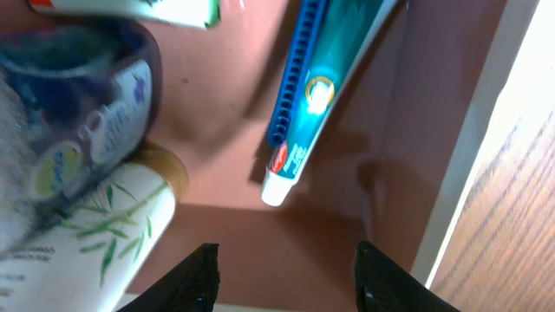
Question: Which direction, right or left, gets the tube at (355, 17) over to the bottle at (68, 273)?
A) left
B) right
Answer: A) left

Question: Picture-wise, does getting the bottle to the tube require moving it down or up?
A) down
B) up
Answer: B) up

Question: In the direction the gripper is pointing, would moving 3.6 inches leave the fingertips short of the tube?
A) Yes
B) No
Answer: B) No

